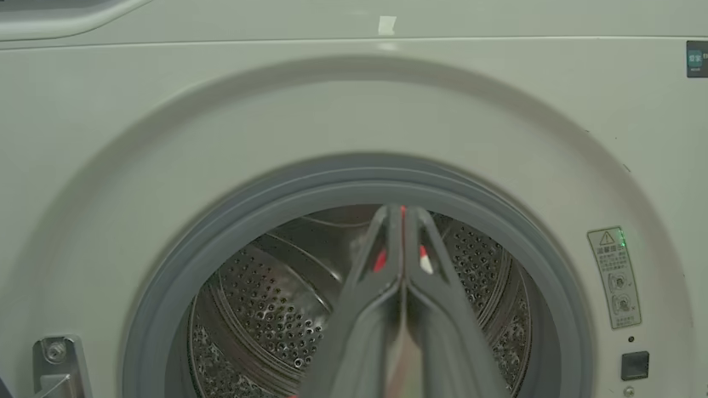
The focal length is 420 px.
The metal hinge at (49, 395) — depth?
26.7 cm
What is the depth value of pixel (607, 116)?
23.4 cm
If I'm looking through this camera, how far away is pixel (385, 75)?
23.4 cm
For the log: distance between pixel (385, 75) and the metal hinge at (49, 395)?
26.6 cm
